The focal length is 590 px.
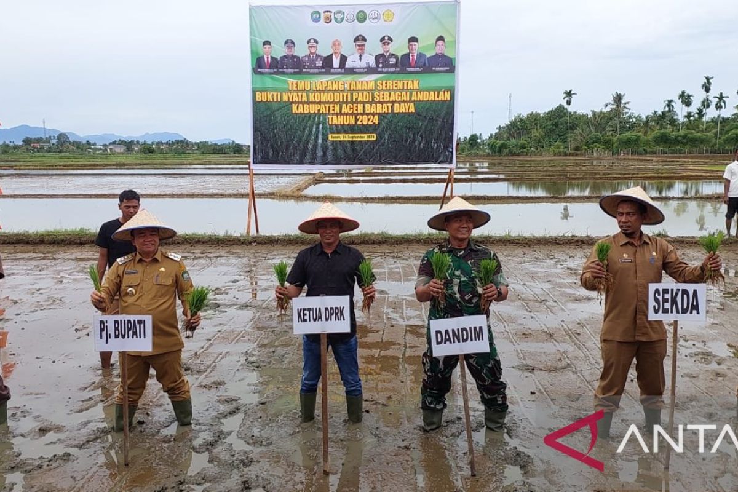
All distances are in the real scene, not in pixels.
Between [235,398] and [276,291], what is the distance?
1152 mm

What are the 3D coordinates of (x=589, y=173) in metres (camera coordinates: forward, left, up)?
(26.47, -9.83, 3.22)

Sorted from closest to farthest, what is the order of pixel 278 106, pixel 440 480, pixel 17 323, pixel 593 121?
pixel 440 480 → pixel 17 323 → pixel 278 106 → pixel 593 121

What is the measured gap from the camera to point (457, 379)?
4.89 metres

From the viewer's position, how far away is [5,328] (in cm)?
624

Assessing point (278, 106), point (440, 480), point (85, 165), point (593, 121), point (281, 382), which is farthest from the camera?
point (593, 121)

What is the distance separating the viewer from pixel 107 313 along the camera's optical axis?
3875 mm

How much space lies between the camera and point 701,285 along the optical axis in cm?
341

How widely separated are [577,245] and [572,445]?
7.54 meters

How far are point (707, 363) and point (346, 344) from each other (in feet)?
10.7

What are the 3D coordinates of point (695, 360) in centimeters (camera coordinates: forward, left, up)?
(512, -282, -98)

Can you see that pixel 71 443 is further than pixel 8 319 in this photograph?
No

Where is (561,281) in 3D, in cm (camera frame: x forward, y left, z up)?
(812, -263, -49)

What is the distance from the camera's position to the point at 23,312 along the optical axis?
22.5ft

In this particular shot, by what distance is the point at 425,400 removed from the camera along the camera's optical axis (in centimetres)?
388

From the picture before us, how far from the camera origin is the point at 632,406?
425cm

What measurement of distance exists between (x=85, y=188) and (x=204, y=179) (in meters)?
5.39

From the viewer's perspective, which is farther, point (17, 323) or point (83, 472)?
point (17, 323)

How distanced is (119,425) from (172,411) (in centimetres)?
42

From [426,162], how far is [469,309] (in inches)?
295

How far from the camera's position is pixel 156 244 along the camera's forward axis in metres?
3.92

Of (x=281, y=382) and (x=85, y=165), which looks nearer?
(x=281, y=382)

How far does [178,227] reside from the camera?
1366 cm
